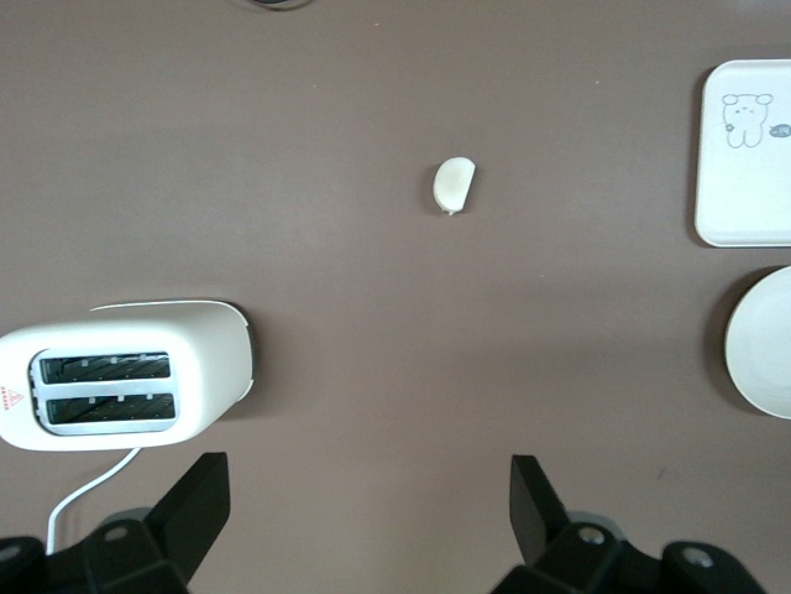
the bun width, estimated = 45mm
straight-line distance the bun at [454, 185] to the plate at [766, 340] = 451mm
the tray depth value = 592mm
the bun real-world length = 68mm
